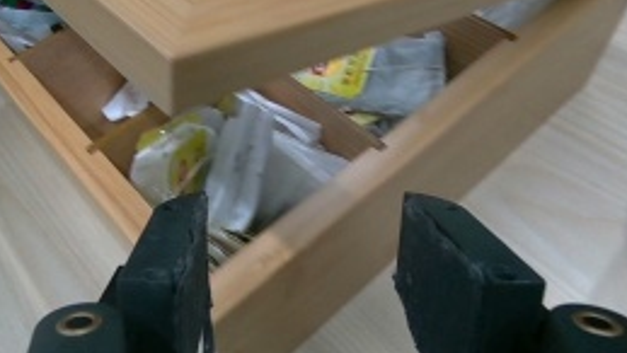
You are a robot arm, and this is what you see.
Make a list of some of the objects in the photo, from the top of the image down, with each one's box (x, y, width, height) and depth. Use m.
1. clear plastic packet: [293, 31, 152, 85], 0.208 m
2. yellow packet: [293, 48, 82, 51], 0.209 m
3. clear plastic packet: [206, 104, 68, 128], 0.168 m
4. clear plastic packet: [131, 106, 92, 100], 0.185 m
5. clear plastic packet: [254, 133, 95, 94], 0.186 m

